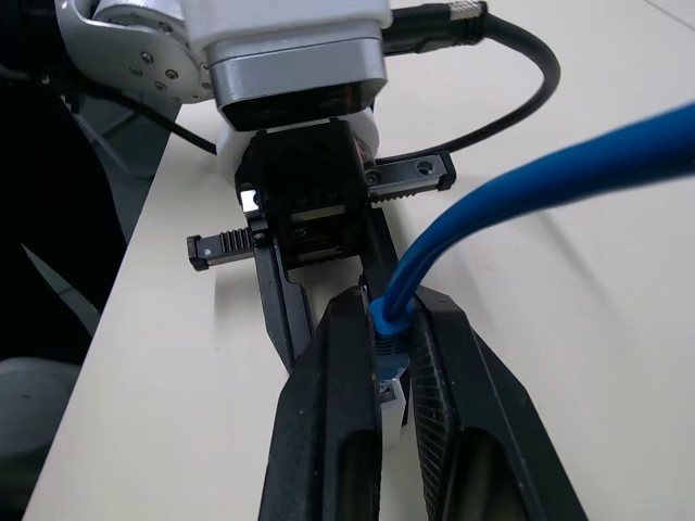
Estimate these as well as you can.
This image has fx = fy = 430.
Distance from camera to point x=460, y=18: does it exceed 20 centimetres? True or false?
false
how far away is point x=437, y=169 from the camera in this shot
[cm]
15.0
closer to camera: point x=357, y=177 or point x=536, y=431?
point x=536, y=431
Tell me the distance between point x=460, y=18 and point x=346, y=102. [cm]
3.7
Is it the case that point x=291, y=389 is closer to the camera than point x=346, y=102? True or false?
true
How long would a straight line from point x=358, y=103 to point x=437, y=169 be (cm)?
4.8
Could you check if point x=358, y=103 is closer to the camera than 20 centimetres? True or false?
true
